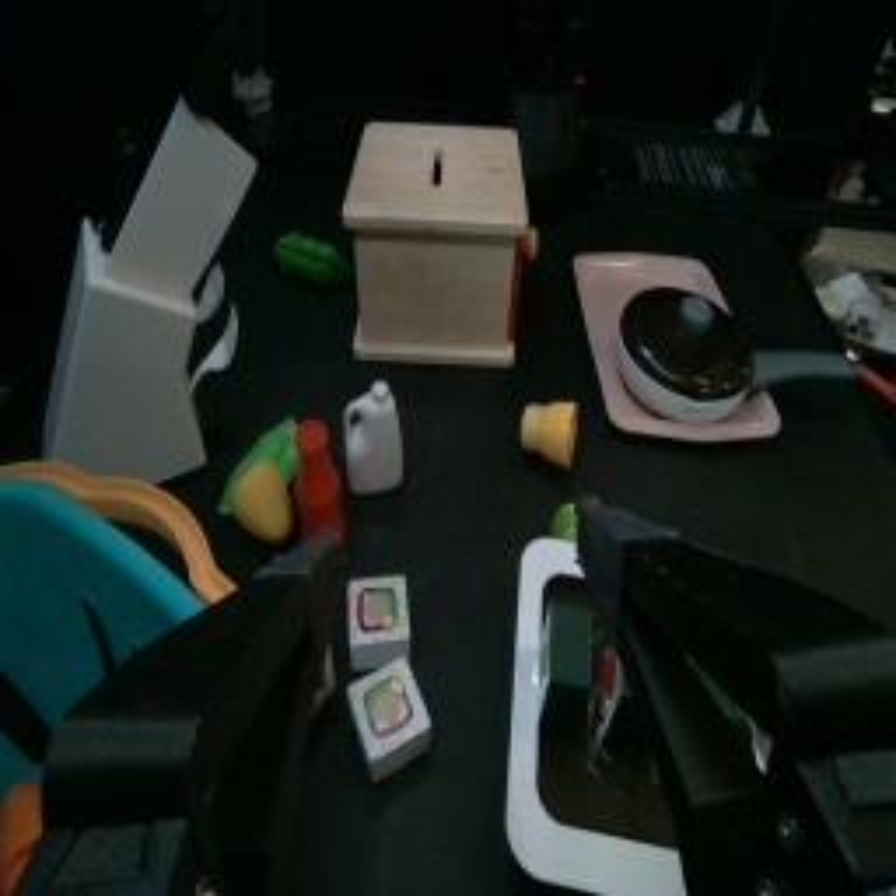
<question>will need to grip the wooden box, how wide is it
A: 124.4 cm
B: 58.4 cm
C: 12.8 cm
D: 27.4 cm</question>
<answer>C</answer>
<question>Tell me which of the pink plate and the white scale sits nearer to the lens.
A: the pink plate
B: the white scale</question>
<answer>B</answer>
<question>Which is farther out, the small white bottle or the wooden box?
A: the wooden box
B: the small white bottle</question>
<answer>A</answer>
